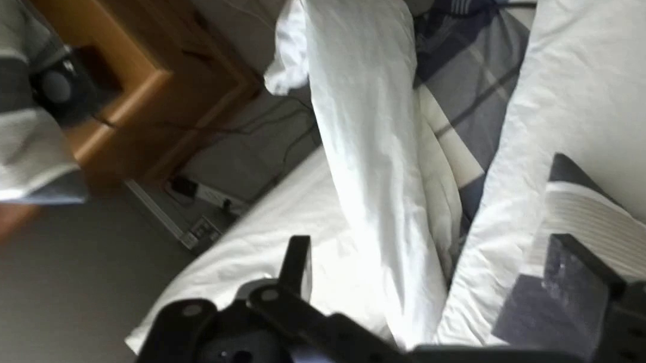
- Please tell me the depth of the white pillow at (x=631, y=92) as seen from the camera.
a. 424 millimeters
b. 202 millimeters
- a. 424 millimeters
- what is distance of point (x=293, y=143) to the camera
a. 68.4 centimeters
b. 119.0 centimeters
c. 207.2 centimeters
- b. 119.0 centimeters
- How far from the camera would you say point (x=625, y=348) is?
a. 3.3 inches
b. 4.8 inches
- a. 3.3 inches
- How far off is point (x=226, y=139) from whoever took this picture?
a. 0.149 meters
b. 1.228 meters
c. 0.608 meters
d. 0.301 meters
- b. 1.228 meters
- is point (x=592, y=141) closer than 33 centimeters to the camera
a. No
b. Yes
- a. No
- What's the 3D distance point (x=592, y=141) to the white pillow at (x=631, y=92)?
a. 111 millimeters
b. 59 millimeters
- b. 59 millimeters
